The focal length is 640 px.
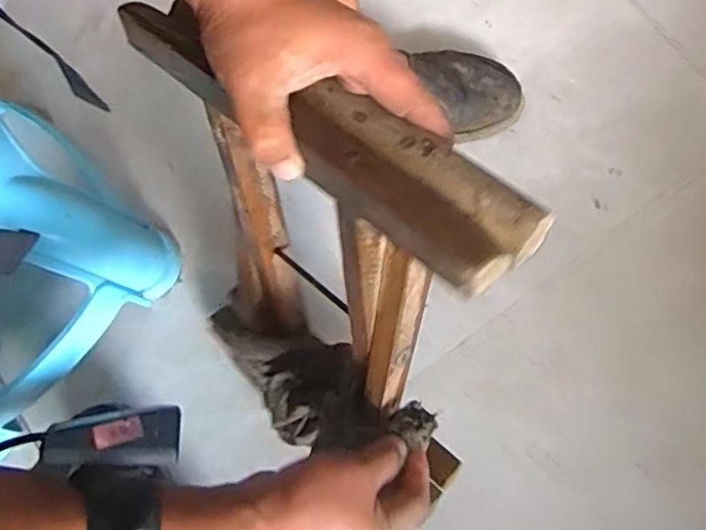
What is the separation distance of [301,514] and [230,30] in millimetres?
264

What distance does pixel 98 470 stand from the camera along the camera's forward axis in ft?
1.171

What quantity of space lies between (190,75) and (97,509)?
240 mm

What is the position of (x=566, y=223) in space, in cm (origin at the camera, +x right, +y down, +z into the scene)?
(22.4, -4.3, 66.0)

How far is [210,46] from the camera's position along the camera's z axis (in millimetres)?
325

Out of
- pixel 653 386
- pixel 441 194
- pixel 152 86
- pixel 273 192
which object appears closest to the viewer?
pixel 441 194

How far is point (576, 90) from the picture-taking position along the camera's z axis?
695 mm

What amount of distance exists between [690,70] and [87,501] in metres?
0.708

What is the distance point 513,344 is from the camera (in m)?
0.629

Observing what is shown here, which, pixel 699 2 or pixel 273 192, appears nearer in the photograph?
pixel 273 192

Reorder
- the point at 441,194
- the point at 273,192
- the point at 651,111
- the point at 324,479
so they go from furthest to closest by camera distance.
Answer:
the point at 651,111 → the point at 273,192 → the point at 324,479 → the point at 441,194

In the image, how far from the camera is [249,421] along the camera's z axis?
638mm

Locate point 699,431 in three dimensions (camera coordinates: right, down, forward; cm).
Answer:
(32.6, 15.7, 58.3)

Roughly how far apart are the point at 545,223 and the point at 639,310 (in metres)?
0.395

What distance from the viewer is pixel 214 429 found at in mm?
625

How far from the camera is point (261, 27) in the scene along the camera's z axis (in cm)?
31.2

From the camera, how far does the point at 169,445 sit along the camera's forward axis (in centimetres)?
36.5

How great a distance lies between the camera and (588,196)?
0.664 metres

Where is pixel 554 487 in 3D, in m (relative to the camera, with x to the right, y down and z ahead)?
(0.192, 0.211, 0.598)

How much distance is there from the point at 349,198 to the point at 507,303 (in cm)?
37.6

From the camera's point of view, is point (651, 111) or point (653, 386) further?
point (651, 111)

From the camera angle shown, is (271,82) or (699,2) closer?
(271,82)

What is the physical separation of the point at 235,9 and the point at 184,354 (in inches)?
16.79
